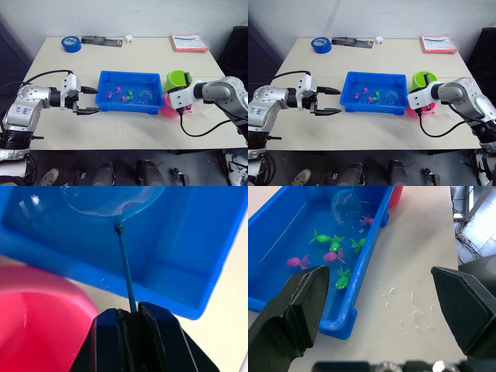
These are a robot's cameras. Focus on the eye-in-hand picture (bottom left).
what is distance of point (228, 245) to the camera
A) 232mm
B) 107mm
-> A
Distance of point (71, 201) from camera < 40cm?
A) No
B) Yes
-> B
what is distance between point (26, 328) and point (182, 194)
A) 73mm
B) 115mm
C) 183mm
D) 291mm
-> C
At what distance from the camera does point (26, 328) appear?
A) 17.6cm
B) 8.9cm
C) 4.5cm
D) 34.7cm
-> A
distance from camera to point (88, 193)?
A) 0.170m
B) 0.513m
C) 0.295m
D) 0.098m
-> A
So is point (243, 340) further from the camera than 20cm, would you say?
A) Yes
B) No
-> A
